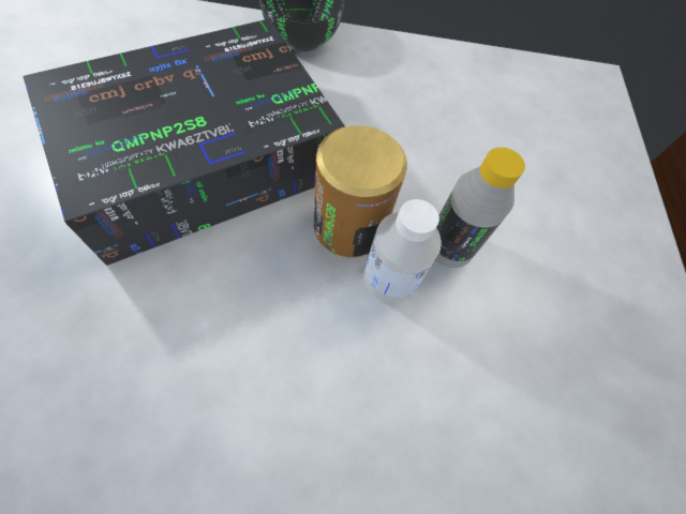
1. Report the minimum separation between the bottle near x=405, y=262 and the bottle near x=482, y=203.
23 millimeters.
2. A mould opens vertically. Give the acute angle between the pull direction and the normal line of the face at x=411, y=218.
0°.
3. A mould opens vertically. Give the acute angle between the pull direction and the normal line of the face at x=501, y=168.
1°.
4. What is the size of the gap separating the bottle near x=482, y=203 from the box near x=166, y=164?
115 millimeters.
